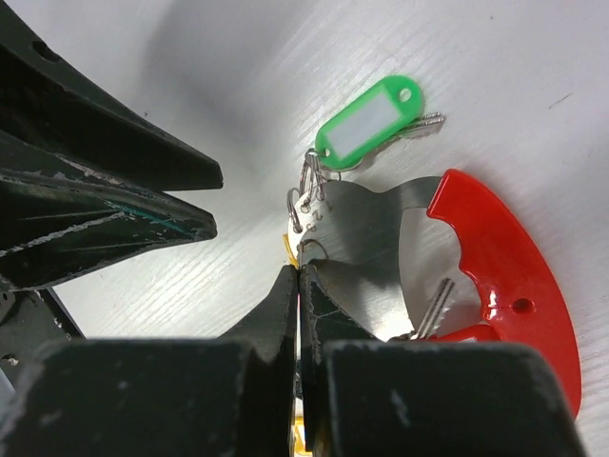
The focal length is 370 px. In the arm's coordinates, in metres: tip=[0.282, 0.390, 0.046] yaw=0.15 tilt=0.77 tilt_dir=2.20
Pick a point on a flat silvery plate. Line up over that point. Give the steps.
Flat silvery plate: pixel (362, 228)
Spot straight below the gripper: (322, 255)
Offset right in the image ≈ 0.017 m
Offset up in the image ≈ 0.014 m
Image right, in the arm's axes = (cos(yaw), sin(yaw)) = (cos(0.15), sin(0.15)) = (0.989, 0.149)
Image up, in the arm's axes = (-sin(yaw), cos(yaw)) = (-0.149, 0.989)
Move = offset right × image right + offset up × image up = 0.017 × (0.989, 0.149) + 0.014 × (-0.149, 0.989) = (0.015, 0.016) m
Target = tip + move = (0.282, 0.390) + (0.015, 0.016) = (0.297, 0.406) m
Length of the move = √(0.015² + 0.016²) = 0.022 m
Lined up before the move (within 0.02 m)? 0.022 ≥ 0.02, so no
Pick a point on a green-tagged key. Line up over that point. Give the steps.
Green-tagged key: pixel (369, 122)
Spot straight below the gripper: (322, 255)
Offset right in the image ≈ 0.019 m
Offset up in the image ≈ 0.059 m
Image right, in the arm's axes = (cos(yaw), sin(yaw)) = (cos(0.15), sin(0.15)) = (0.989, 0.149)
Image up, in the arm's axes = (-sin(yaw), cos(yaw)) = (-0.149, 0.989)
Move = offset right × image right + offset up × image up = 0.019 × (0.989, 0.149) + 0.059 × (-0.149, 0.989) = (0.010, 0.061) m
Target = tip + move = (0.282, 0.390) + (0.010, 0.061) = (0.292, 0.451) m
Length of the move = √(0.010² + 0.061²) = 0.062 m
Lined up before the move (within 0.02 m)? 0.062 ≥ 0.02, so no
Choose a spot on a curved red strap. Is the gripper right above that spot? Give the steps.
Curved red strap: pixel (504, 257)
Spot straight below the gripper: (322, 255)
Offset right in the image ≈ 0.074 m
Offset up in the image ≈ 0.008 m
Image right, in the arm's axes = (cos(yaw), sin(yaw)) = (cos(0.15), sin(0.15)) = (0.989, 0.149)
Image up, in the arm's axes = (-sin(yaw), cos(yaw)) = (-0.149, 0.989)
Move = offset right × image right + offset up × image up = 0.074 × (0.989, 0.149) + 0.008 × (-0.149, 0.989) = (0.072, 0.019) m
Target = tip + move = (0.282, 0.390) + (0.072, 0.019) = (0.354, 0.409) m
Length of the move = √(0.072² + 0.019²) = 0.074 m
Lined up (within 0.02 m)? 0.074 ≥ 0.02, so no
